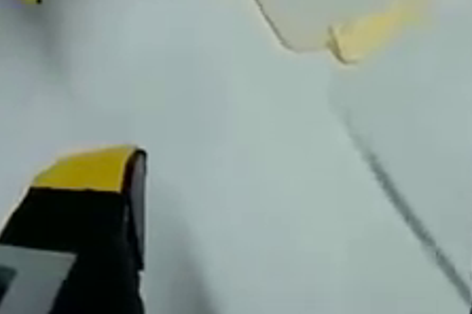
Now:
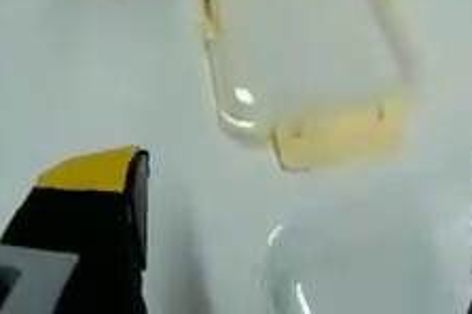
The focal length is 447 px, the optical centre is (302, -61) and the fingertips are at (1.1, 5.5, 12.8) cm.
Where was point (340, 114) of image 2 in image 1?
[374, 15]
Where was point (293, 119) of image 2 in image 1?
[343, 23]
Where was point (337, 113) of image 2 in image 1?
[371, 15]
